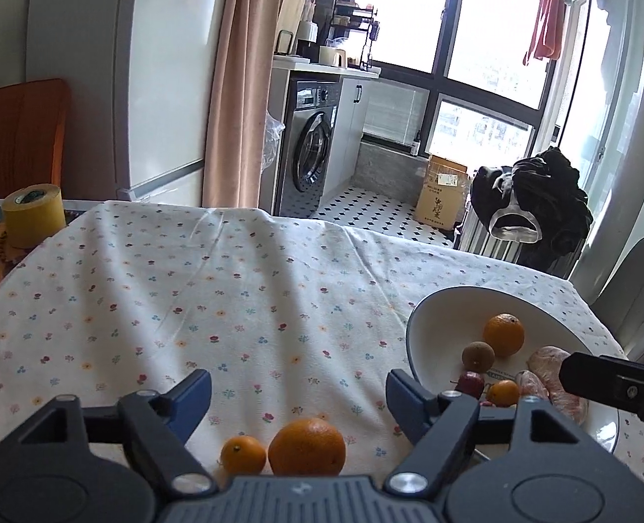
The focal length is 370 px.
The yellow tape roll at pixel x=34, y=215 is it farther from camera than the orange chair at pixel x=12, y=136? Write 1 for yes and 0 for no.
0

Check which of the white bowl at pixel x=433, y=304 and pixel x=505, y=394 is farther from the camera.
That's the white bowl at pixel x=433, y=304.

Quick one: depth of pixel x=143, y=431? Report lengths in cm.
It's 7.0 centimeters away.

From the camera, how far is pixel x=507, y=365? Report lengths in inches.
Close to 11.4 inches.

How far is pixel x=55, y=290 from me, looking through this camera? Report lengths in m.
0.267 meters or so.

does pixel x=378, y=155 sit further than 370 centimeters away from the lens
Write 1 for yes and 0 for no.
0

